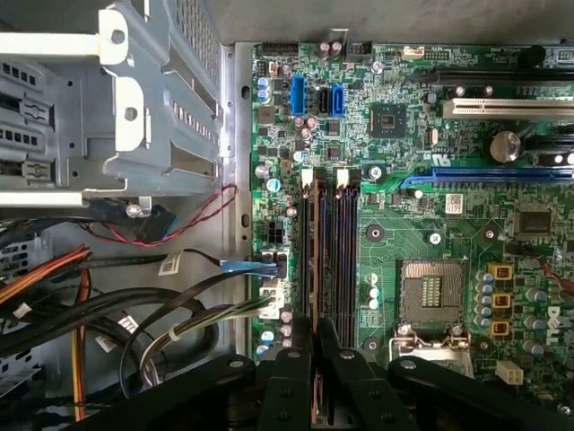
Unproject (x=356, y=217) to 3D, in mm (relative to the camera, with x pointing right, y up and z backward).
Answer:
(43, 1, -223)

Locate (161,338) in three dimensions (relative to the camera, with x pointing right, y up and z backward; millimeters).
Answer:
(-63, -60, -178)

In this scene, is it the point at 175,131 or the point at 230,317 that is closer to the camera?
the point at 175,131

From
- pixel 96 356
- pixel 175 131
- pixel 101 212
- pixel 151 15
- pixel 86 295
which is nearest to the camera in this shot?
pixel 151 15

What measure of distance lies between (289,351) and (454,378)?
0.166 ft

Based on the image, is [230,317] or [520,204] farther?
[520,204]

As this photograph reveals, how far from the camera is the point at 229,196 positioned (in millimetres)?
238

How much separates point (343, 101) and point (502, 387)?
218 mm

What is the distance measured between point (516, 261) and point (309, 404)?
0.686 feet

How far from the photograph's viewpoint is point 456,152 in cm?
22.6

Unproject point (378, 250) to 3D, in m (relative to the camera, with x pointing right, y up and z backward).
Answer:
(0.059, -0.020, -0.230)

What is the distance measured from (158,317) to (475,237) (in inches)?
7.99

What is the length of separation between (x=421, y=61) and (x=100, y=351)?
28.5 cm

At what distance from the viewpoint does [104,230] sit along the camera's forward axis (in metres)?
0.235

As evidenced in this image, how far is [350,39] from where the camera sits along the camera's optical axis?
0.213 metres

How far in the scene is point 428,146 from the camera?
22.6 cm

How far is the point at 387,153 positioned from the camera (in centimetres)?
22.6

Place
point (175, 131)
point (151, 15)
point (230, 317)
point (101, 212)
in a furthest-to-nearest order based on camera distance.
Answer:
1. point (230, 317)
2. point (101, 212)
3. point (175, 131)
4. point (151, 15)

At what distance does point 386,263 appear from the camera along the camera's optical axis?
0.758ft

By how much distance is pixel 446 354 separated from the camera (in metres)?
0.229

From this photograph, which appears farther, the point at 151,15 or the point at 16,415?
the point at 16,415

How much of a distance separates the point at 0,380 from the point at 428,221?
0.283 m

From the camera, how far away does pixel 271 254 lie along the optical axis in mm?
221
